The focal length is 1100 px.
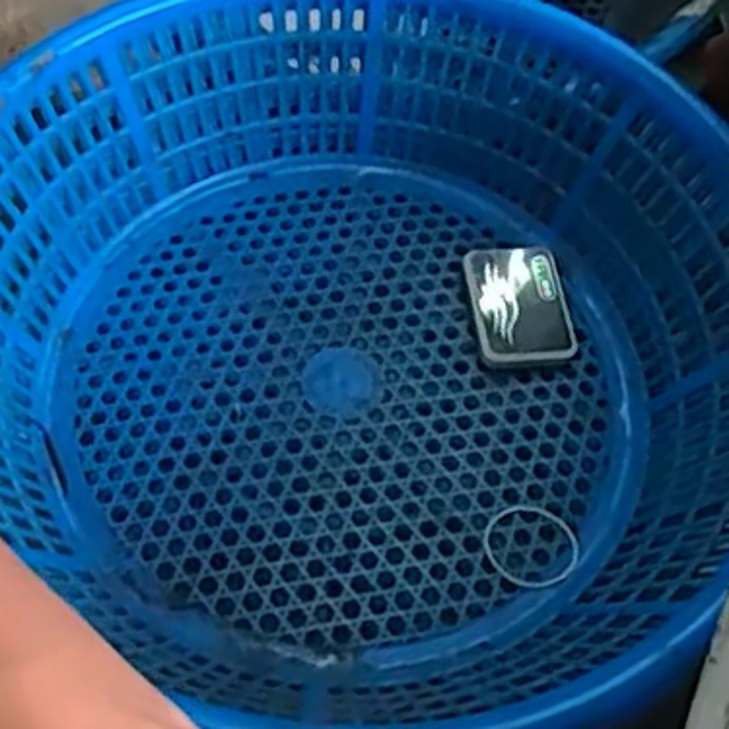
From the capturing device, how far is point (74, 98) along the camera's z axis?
715 millimetres

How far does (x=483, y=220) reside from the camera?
800 millimetres

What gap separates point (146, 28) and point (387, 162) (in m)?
0.199

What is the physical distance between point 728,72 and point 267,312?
98.0 cm

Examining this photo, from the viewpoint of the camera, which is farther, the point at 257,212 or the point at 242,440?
the point at 257,212

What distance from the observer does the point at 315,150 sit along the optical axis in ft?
2.684

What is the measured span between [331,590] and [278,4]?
0.402 m

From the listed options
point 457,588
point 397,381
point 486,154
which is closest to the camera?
point 457,588

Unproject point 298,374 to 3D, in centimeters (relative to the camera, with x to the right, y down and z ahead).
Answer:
(-4.4, 0.6, 72.4)

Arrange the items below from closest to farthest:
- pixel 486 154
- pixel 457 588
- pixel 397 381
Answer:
1. pixel 457 588
2. pixel 397 381
3. pixel 486 154

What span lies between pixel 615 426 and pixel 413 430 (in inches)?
5.24

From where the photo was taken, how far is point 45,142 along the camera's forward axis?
70.7 cm

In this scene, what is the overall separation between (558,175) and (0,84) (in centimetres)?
37.9

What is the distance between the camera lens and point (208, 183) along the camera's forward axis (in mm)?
797

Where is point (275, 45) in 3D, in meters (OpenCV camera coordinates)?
(-0.063, -0.226, 0.778)

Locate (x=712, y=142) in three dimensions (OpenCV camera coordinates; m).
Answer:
(0.222, -0.142, 0.707)

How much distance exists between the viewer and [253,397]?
2.343 feet

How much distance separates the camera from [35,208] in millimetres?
714

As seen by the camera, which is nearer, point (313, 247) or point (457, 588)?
point (457, 588)

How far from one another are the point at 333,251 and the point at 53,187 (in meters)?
0.196

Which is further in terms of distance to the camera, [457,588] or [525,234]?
[525,234]

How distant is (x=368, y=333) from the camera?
74.6cm

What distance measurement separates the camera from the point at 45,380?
70.5 centimetres
